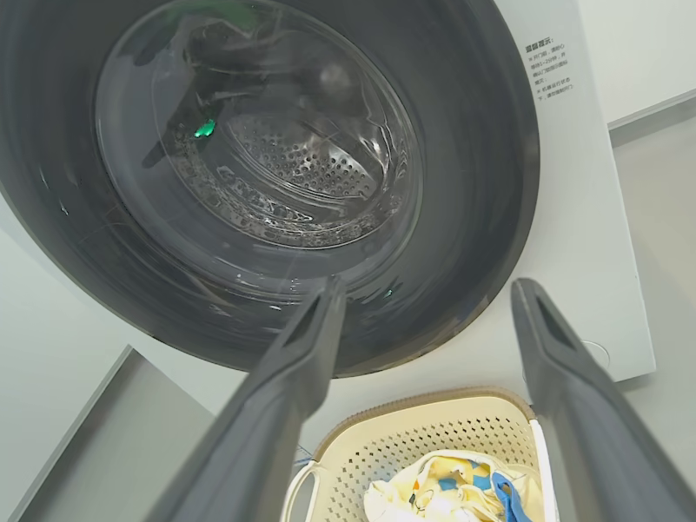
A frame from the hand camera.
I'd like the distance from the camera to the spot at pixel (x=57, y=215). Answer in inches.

about 17 in

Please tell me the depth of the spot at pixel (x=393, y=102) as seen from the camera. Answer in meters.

about 0.36 m

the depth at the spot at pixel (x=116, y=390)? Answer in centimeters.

about 133 cm

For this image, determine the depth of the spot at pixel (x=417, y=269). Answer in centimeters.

about 42 cm

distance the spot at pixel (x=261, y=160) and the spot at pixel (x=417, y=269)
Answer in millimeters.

about 192 mm

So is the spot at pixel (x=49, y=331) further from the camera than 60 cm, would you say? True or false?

true

